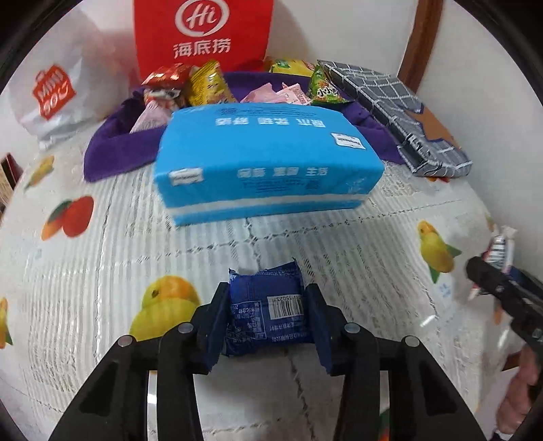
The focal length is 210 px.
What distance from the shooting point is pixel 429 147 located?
232 mm

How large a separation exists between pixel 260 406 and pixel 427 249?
0.20 metres

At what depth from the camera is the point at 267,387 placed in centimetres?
9.3

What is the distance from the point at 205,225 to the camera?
150mm

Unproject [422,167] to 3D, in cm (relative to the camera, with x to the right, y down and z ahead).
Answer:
(20.5, -9.1, 21.0)

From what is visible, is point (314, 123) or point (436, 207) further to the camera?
point (436, 207)

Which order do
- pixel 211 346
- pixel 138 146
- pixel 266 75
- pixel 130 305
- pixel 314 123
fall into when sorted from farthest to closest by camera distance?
pixel 266 75
pixel 138 146
pixel 314 123
pixel 130 305
pixel 211 346

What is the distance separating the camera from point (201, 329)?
74mm

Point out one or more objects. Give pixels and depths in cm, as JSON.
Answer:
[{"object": "blue snack packet", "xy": [266, 305], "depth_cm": 10.2}, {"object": "blue tissue pack", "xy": [268, 162], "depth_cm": 11.2}, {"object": "bench", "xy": [111, 244], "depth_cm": 13.1}, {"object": "purple cloth", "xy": [111, 152], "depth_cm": 15.2}]

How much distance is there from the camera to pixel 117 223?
14.1cm

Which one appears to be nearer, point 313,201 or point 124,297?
point 124,297

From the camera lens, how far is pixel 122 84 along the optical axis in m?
0.23

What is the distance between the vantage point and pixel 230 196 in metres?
0.13

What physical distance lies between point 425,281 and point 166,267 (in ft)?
0.68

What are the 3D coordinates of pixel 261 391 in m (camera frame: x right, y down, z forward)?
(-0.004, 0.086, 0.092)

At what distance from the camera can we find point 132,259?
128mm

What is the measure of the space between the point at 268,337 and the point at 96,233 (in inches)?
6.29

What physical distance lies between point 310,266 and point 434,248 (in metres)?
0.14
